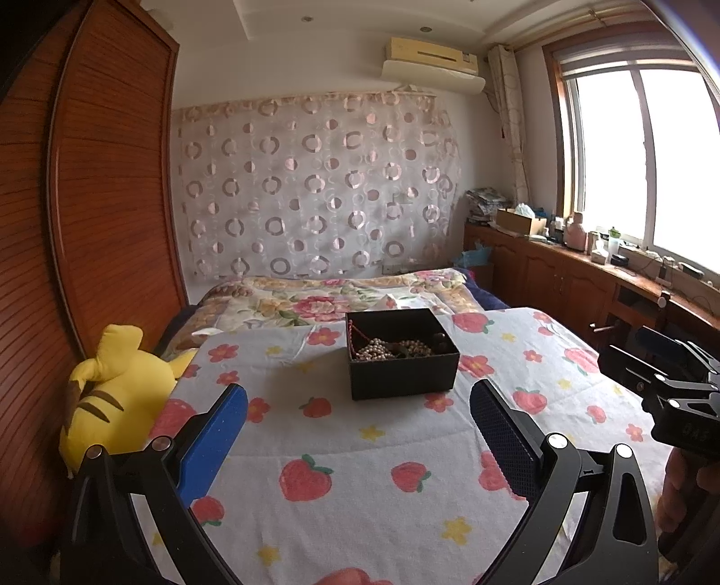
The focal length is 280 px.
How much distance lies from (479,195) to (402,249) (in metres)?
0.832

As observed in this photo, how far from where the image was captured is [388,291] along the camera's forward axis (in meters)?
1.357

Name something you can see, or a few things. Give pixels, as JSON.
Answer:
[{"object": "blown-out window", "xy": [648, 149]}]

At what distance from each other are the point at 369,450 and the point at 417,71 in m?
2.357

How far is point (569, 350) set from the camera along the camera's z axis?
0.374 metres

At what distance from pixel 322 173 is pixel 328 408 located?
6.448 feet

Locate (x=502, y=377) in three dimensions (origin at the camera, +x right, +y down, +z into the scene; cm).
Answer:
(19.6, 9.7, 33.6)

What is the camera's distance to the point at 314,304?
1.241 metres

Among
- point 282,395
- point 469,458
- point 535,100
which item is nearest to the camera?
point 469,458

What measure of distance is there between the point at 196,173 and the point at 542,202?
2.715 m

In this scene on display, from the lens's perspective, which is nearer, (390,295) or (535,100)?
(390,295)

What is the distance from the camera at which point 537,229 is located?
5.118 ft

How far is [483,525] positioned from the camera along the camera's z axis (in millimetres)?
157

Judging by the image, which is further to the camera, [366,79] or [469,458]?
[366,79]

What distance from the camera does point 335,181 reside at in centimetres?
194.4

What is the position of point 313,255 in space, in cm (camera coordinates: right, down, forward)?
(-36.4, -39.9, 214.8)

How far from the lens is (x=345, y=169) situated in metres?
1.920

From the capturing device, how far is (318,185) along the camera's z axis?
193.6cm
